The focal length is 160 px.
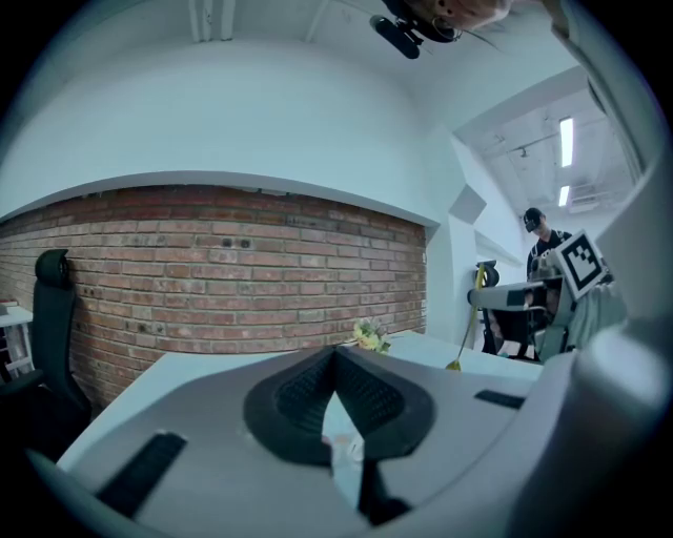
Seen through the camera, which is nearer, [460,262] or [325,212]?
[325,212]

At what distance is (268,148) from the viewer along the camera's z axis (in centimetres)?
49.0

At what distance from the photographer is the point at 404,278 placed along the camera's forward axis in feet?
2.950

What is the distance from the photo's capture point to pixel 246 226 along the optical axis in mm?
576

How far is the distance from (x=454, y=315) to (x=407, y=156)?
39.96 inches

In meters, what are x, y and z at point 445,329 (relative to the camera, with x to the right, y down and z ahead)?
(0.673, 0.376, 0.838)

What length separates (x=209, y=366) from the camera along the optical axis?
0.407m

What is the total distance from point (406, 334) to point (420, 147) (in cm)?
125.0

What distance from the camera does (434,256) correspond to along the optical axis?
0.938m

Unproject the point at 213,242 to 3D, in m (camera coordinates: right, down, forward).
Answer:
(-0.476, -0.104, 0.522)

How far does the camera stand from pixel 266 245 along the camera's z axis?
1.991ft

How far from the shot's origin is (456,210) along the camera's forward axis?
85.1 cm

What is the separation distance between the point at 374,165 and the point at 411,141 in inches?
20.41

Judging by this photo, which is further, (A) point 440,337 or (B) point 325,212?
(A) point 440,337

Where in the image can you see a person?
(538, 248)

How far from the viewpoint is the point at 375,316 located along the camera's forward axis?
79.9 cm

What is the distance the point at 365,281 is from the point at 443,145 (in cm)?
106.8

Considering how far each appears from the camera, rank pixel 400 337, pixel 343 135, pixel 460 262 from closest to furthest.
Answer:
pixel 343 135
pixel 400 337
pixel 460 262

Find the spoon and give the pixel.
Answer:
[460,351]
